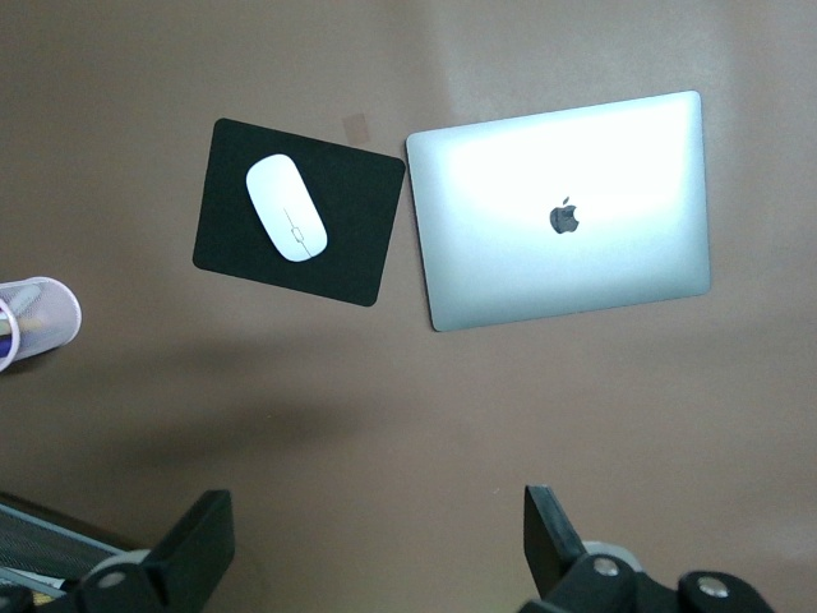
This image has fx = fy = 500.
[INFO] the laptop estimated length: 30.4 cm
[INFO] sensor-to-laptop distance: 51.9 cm
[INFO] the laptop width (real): 21.0 cm
